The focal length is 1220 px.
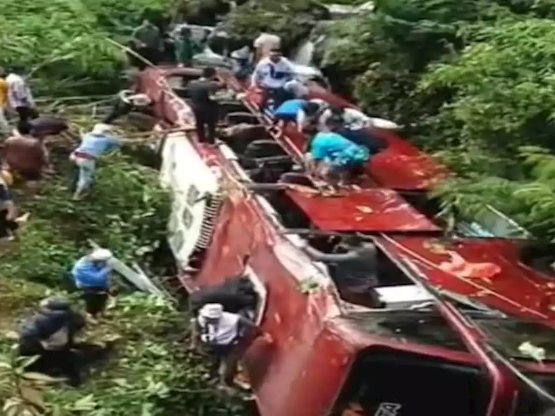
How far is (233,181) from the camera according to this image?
37.2ft

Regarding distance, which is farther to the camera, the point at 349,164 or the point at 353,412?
the point at 349,164

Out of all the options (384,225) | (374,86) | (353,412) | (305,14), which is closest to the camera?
(353,412)

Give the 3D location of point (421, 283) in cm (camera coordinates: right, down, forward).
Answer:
(98, 52, 828)

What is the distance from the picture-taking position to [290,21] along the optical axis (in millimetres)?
17584

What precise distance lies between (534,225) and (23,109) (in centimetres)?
680

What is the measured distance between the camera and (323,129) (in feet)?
39.3

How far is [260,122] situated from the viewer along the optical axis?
13249 mm

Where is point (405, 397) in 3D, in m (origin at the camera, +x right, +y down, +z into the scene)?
(0.84, 1.25, 8.02)

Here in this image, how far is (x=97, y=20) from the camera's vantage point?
17.9 meters

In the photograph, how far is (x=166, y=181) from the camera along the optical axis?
13.1 meters

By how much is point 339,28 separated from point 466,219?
19.7ft

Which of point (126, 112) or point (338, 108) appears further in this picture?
point (126, 112)

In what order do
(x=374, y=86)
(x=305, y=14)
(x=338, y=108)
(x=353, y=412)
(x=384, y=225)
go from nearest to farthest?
(x=353, y=412)
(x=384, y=225)
(x=338, y=108)
(x=374, y=86)
(x=305, y=14)

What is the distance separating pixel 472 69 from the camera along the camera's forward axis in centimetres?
1184

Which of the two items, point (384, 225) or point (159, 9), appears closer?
point (384, 225)

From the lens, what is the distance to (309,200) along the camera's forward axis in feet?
35.1

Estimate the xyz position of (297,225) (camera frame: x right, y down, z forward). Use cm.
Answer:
(18, 15, 1058)

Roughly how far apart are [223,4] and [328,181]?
864cm

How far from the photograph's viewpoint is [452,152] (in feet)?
40.3

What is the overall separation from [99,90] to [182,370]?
760cm

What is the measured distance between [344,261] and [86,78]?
7.91 m

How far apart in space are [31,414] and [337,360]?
2262 millimetres
